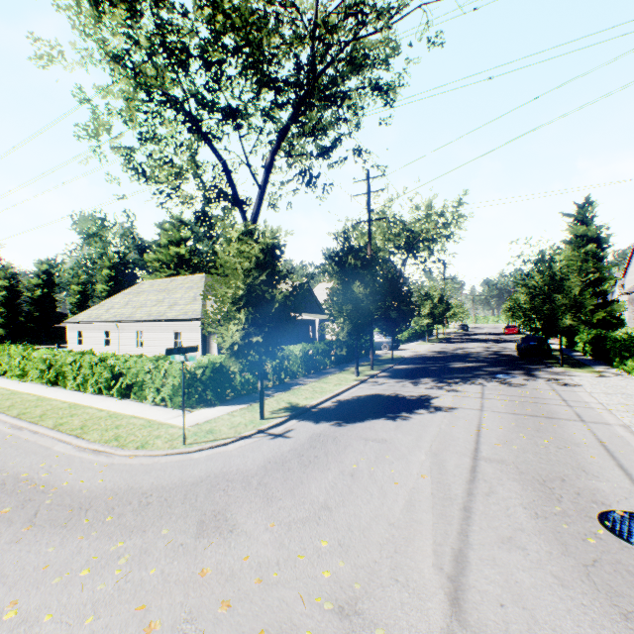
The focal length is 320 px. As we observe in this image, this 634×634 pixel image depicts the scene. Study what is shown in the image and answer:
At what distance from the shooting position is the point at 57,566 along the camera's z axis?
4188 mm

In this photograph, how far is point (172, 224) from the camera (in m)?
63.0

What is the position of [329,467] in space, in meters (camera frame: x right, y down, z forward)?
(0.27, 3.24, 6.84)

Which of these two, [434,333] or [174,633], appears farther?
[434,333]

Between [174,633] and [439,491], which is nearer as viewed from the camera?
[174,633]

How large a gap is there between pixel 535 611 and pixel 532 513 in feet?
6.67

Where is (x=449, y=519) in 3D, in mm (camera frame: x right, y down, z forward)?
(2083, 3190, 4992)

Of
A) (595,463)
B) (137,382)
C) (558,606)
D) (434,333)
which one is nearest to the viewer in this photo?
(558,606)

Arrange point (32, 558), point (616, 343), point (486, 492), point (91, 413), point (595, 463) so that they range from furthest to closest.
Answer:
point (616, 343), point (91, 413), point (595, 463), point (486, 492), point (32, 558)

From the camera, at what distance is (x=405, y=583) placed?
3.80 metres

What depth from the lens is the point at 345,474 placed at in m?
6.53

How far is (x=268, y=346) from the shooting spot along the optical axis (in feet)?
32.2

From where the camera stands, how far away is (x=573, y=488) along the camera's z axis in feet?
19.2

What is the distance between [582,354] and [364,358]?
16169 mm

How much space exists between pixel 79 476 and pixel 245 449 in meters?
3.41

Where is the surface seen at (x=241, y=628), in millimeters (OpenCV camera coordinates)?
(-788, 3238, 3295)

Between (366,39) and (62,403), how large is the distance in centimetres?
2295

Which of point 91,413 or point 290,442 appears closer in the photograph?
point 290,442

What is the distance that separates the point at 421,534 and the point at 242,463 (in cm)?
405

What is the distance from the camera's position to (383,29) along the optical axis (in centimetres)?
1480

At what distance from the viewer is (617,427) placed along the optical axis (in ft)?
29.0

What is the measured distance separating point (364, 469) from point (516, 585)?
10.8ft

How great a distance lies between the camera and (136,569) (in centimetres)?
411
